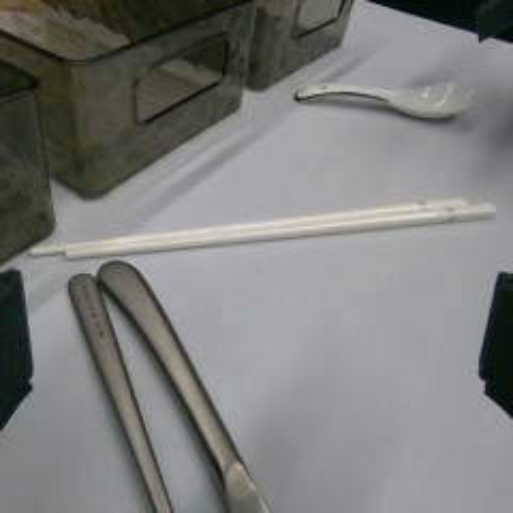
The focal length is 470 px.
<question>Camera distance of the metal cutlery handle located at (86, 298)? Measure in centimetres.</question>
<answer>approximately 20.2 centimeters</answer>
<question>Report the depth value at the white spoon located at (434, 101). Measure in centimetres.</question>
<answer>approximately 35.0 centimeters</answer>
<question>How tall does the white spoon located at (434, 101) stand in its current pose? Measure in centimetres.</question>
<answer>approximately 1.7 centimeters</answer>
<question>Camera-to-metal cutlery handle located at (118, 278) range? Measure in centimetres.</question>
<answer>approximately 21.1 centimeters</answer>
